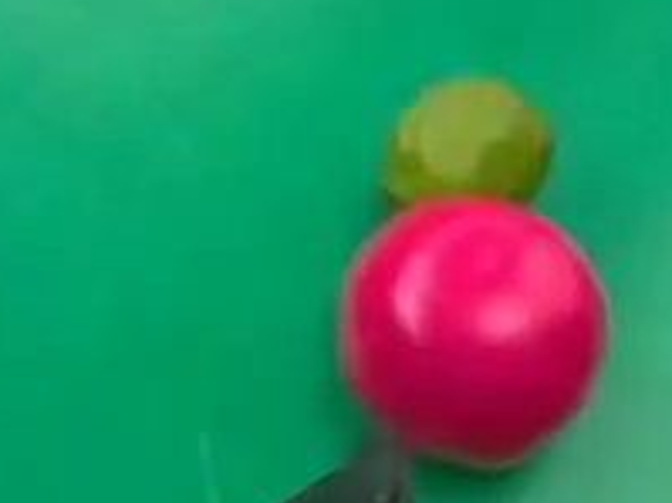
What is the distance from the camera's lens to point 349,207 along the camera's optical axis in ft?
1.09

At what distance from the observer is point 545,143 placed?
0.31 metres

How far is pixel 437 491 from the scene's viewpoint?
0.28 metres

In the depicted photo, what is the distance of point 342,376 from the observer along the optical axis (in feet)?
0.99

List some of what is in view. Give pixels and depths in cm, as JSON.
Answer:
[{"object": "lime", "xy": [464, 140], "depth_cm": 29.9}, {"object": "red round fruit", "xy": [474, 329], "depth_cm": 25.0}]

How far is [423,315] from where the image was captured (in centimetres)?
25.3

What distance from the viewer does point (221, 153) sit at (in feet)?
1.12

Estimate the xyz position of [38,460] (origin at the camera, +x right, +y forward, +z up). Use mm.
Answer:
(-72, 289, -53)

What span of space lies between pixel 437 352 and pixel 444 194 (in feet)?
0.20

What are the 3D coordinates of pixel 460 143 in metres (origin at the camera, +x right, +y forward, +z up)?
(0.035, 0.298, 0.029)

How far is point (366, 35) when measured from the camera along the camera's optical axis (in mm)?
367

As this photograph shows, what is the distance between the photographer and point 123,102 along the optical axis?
0.35 meters

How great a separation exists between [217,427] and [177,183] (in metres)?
0.08

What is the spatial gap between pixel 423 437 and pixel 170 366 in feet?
0.25
